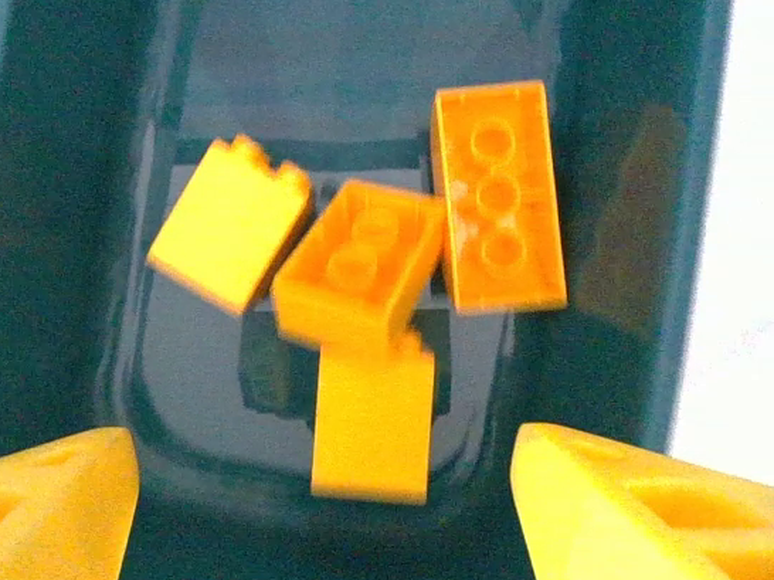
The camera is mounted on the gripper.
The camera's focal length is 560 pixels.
Seen from the camera, would moving rightward make the gripper's sideways miss of the yellow-orange lego at (492, 162) worse?
no
For someone standing across from the camera and looking straight back at it, is the yellow-orange lego at (492, 162) to the left or right of the yellow brick at (374, 396)?
left
Which of the yellow brick at (374, 396) or the yellow-orange lego at (492, 162) sits with a smaller gap to the image's upper border?
the yellow-orange lego
